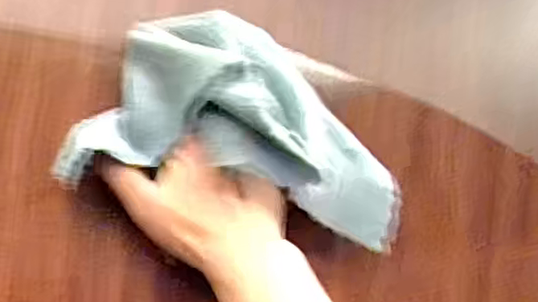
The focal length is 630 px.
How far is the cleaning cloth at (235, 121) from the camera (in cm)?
43.2
